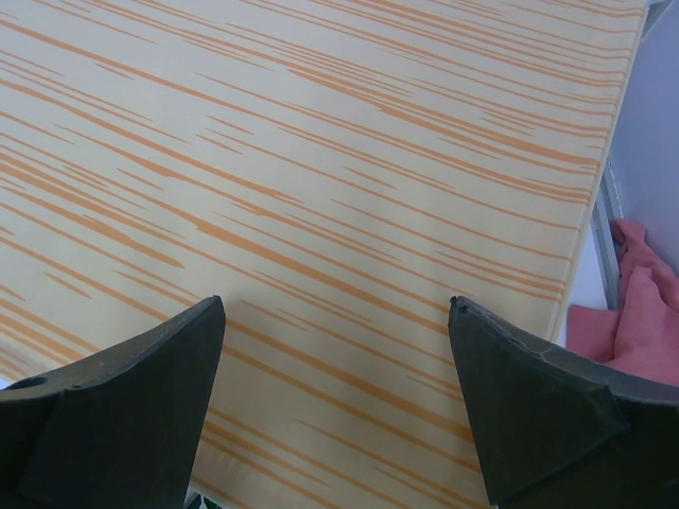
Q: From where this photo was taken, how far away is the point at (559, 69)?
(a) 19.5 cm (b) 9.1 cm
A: a
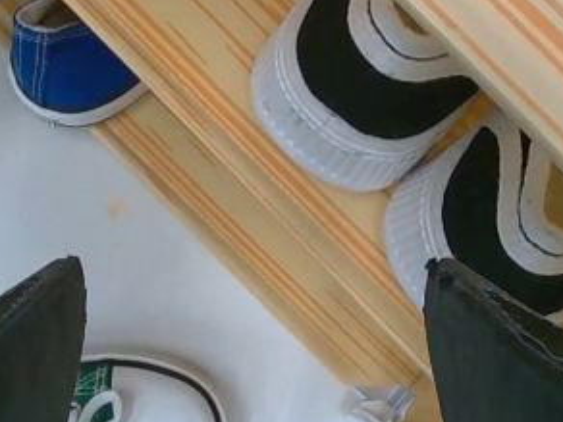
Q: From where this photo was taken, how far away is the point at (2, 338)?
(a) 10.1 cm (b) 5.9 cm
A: a
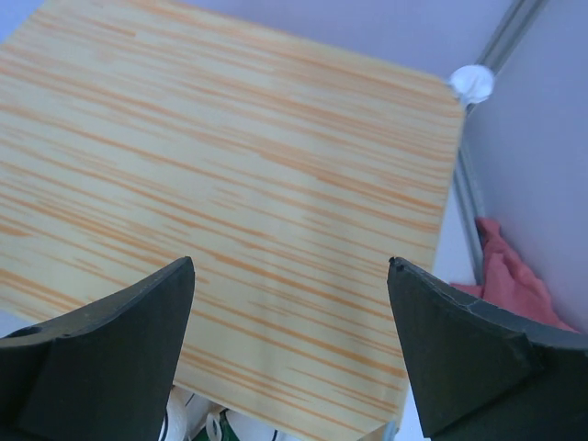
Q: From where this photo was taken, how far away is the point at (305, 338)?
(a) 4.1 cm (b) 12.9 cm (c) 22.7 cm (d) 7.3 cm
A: c
